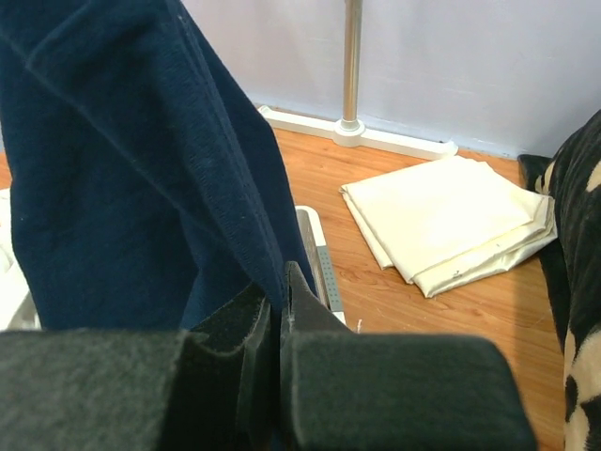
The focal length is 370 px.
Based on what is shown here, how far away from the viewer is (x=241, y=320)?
8.6 centimetres

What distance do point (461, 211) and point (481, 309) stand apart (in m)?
0.15

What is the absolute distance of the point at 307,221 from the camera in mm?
414

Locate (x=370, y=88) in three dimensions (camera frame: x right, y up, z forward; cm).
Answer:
(13.7, 25.3, 68.5)

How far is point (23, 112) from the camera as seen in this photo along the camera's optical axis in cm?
16.1

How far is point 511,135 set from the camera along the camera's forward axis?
62.6 centimetres

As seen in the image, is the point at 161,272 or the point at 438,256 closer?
the point at 161,272

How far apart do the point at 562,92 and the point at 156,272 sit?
641mm

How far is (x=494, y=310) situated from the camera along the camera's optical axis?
0.41 metres

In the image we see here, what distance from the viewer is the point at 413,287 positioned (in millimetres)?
436

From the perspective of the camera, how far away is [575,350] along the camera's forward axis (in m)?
0.28

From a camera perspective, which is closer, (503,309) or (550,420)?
(550,420)

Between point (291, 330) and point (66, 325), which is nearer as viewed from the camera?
point (291, 330)

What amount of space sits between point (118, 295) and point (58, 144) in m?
0.08

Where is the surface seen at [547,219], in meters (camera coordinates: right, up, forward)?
(0.312, 0.005, 0.452)

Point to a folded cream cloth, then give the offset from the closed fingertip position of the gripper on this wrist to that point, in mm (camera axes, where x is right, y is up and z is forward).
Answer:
(451, 221), offset (213, 22, 340)

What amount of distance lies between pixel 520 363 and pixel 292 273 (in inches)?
13.89

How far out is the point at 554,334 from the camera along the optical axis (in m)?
0.39
